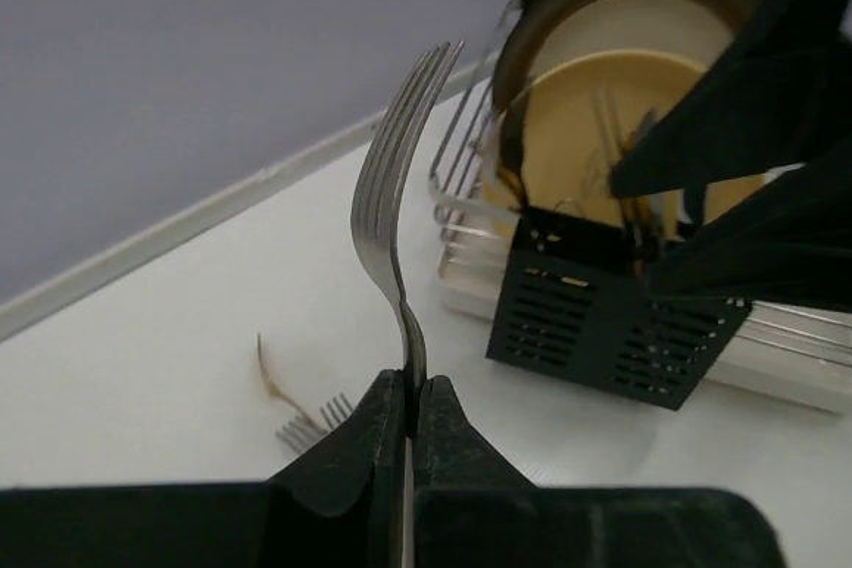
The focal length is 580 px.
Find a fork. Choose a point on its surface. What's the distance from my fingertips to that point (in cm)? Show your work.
Where the fingertips would meet: pixel (417, 383), depth ≈ 14.9 cm
Fork: pixel (299, 433), depth ≈ 44.8 cm
Forward = object depth - fingertip depth = 44.8 - 14.9 = 29.9 cm
Right of the fingertips ≈ -10.3 cm
Down from the fingertips ≈ 7.2 cm
Straight-line distance = sqrt(forward^2 + right^2 + down^2) = sqrt(29.9^2 + (-10.3)^2 + 7.2^2) = 32.4 cm
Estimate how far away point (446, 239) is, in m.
0.475
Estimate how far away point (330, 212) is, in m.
0.585
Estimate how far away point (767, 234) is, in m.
0.175
